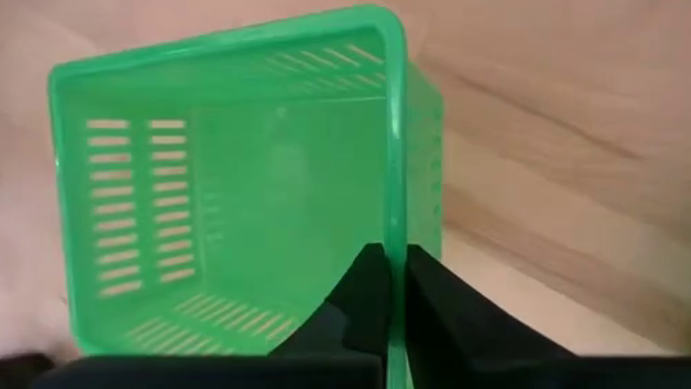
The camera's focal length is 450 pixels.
**Would the point at x=103, y=215 be farther from the viewpoint than the point at x=403, y=355? True or false?**
True

**Give the depth of the point at x=230, y=172 relative to the camera.**
21.5 cm

**Quick one: depth of the point at x=502, y=298?**
22.2 cm

**Is the point at x=445, y=83 nearer the camera than the point at x=44, y=74, or is it the reverse?**
The point at x=445, y=83

**Tell me how far into the scene the point at x=154, y=59 sits, measured from the camera.**
14.1 cm

**How far does the point at x=154, y=59 sit from the point at x=230, y=172?**
8.1 cm

